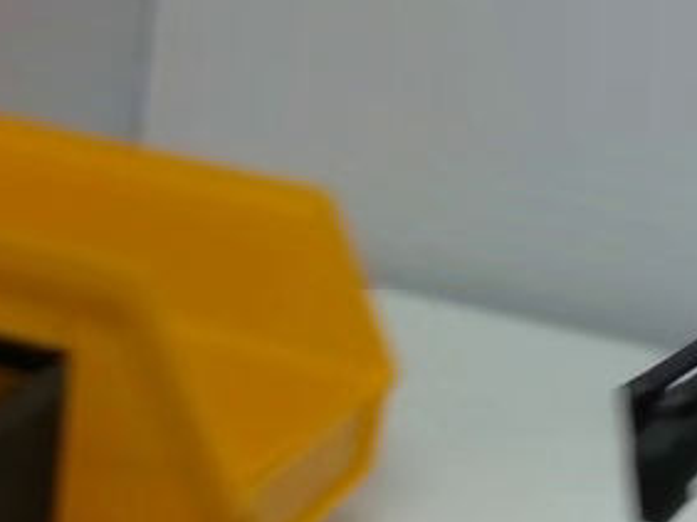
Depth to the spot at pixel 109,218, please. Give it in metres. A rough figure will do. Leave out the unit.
0.54

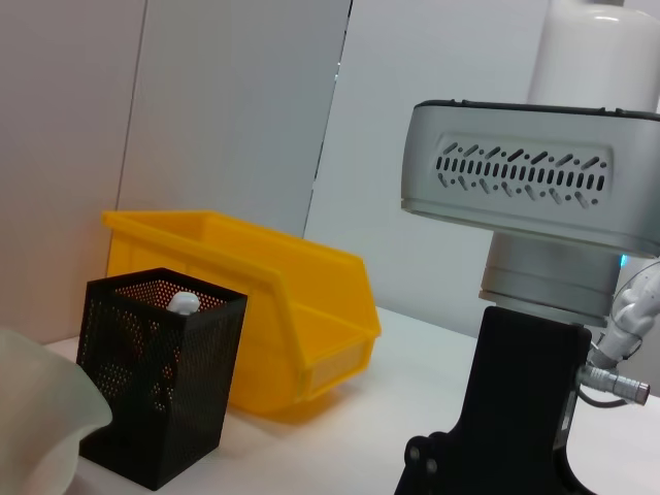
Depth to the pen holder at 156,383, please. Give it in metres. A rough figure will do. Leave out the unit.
0.36

